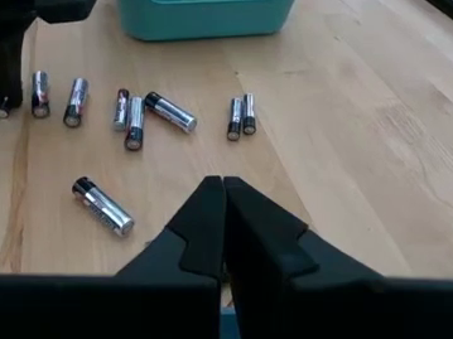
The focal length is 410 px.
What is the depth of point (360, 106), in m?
0.365
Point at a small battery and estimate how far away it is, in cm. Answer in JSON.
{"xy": [99, 203], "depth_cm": 26.6}
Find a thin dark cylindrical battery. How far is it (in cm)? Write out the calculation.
Location: (174, 115)
Edges: (146, 97), (195, 127)
Size in the image = √((195 - 146)² + (127 - 97)²) = 57 px
Physical size ≈ 5.0 cm
Distance from the camera = focal length · physical size / size in the image = 410 · 5.0 / 57 = 36.0 cm
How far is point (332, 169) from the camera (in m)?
0.308
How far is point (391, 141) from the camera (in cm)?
33.4
